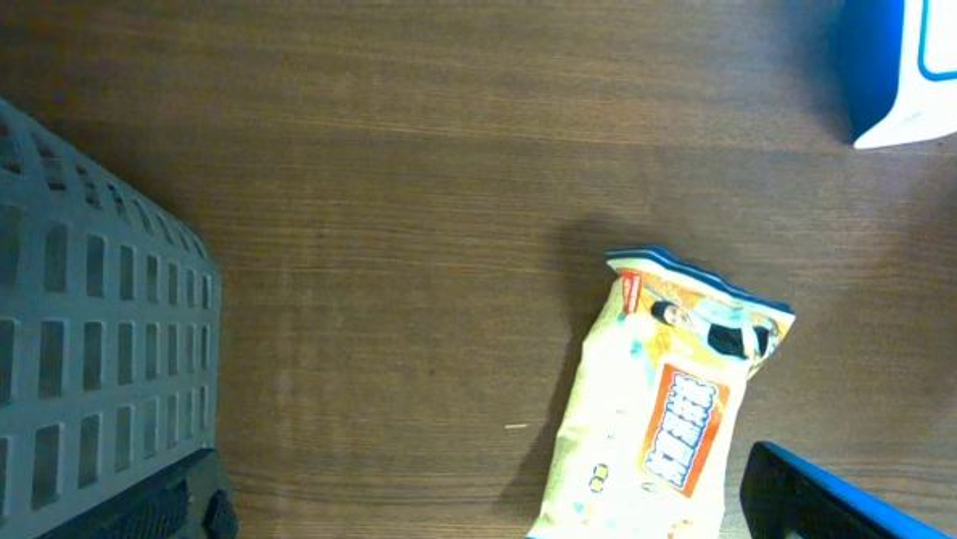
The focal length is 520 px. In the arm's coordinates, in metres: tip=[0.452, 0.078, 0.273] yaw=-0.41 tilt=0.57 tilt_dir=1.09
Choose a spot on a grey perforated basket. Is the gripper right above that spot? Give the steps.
Grey perforated basket: pixel (95, 274)
Spot straight below the gripper: (471, 381)
Offset right in the image ~ -0.150 m
Offset up in the image ~ 0.051 m
Image right, in the arm's axes = (cos(yaw), sin(yaw)) = (cos(-0.41), sin(-0.41)) = (0.917, -0.399)
Image up, in the arm's axes = (-sin(yaw), cos(yaw)) = (0.399, 0.917)
Move = offset right * image right + offset up * image up = -0.150 * (0.917, -0.399) + 0.051 * (0.399, 0.917) = (-0.117, 0.107) m
Goal = tip + move = (0.452, 0.078) + (-0.117, 0.107) = (0.335, 0.185) m
Distance to move = sqrt((-0.117)**2 + 0.107**2) = 0.159 m
Lined up (within 0.02 m)? 0.159 >= 0.02, so no
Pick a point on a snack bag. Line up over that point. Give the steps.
Snack bag: pixel (685, 335)
Spot straight below the gripper: (471, 381)
Offset right in the image ~ 0.138 m
Offset up in the image ~ 0.033 m
Image right, in the arm's axes = (cos(yaw), sin(yaw)) = (cos(-0.41), sin(-0.41)) = (0.917, -0.399)
Image up, in the arm's axes = (-sin(yaw), cos(yaw)) = (0.399, 0.917)
Move = offset right * image right + offset up * image up = 0.138 * (0.917, -0.399) + 0.033 * (0.399, 0.917) = (0.140, -0.025) m
Goal = tip + move = (0.452, 0.078) + (0.140, -0.025) = (0.592, 0.053) m
Distance to move = sqrt(0.140**2 + (-0.025)**2) = 0.142 m
Already lined up (within 0.02 m)? 0.142 >= 0.02, so no
